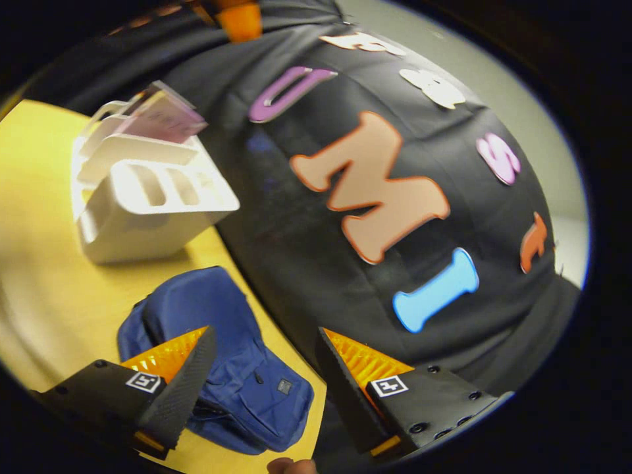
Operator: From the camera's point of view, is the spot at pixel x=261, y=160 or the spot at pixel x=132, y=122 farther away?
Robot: the spot at pixel x=261, y=160
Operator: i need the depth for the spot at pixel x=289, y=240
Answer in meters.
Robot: 0.595m
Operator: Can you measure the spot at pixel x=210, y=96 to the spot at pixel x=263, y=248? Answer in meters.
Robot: 0.764m
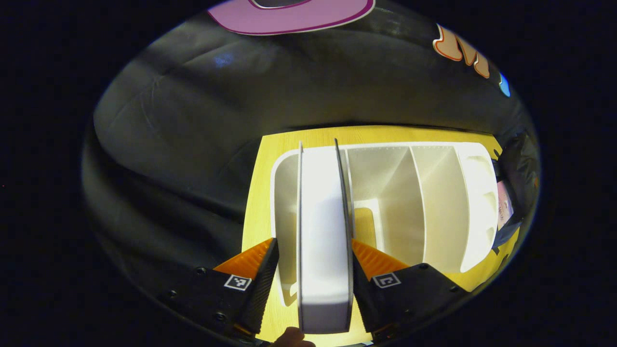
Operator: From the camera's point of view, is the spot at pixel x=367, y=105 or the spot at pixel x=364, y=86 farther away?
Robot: the spot at pixel x=367, y=105
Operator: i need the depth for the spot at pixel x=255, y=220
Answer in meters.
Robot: 0.315m
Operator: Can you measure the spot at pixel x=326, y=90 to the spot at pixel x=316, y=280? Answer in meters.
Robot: 0.350m
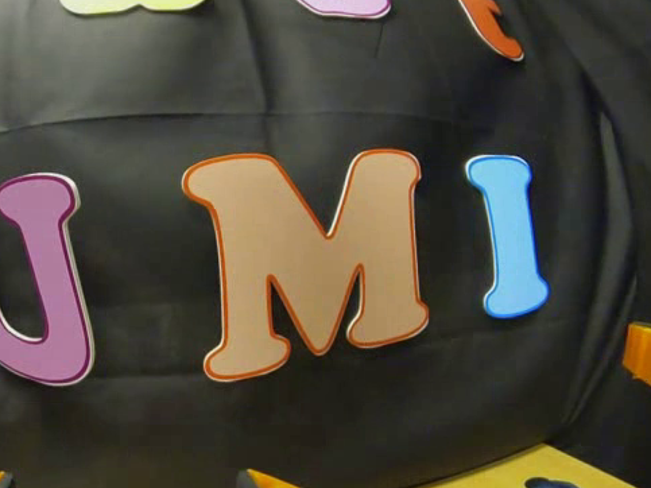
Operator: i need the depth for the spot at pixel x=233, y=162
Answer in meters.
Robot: 0.531m
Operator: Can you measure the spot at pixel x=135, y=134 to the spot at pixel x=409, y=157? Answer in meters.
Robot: 0.385m
